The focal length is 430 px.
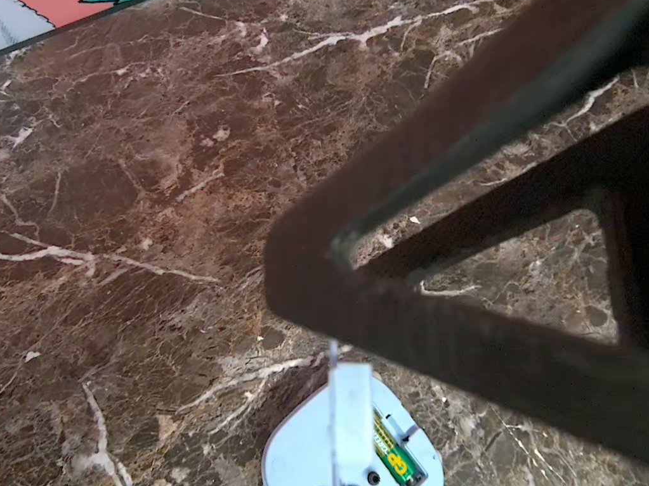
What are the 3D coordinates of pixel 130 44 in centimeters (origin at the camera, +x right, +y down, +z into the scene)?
(-18.1, -17.3, 41.8)

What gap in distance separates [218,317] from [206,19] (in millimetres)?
288

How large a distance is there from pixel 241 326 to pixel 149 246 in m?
0.095

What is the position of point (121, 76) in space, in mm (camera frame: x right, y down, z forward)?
(-183, -140, 402)

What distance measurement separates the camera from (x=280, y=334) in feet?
1.009

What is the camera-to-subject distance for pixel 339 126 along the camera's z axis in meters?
0.391

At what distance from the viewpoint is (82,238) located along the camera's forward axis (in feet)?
1.092

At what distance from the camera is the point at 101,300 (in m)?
0.313

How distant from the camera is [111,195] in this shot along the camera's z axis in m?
0.350

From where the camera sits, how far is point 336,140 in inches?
15.10

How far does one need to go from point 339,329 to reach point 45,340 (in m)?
0.309

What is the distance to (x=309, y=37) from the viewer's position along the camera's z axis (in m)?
0.436

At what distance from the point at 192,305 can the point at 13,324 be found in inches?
4.80

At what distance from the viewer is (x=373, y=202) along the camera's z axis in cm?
6.4

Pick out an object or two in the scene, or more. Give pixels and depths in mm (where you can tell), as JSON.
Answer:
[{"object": "green battery", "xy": [397, 459], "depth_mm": 242}, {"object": "thin pale blue battery cover", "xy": [351, 419]}]

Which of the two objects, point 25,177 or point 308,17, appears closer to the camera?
point 25,177

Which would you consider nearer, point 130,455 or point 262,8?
point 130,455

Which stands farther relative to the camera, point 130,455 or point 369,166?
point 130,455
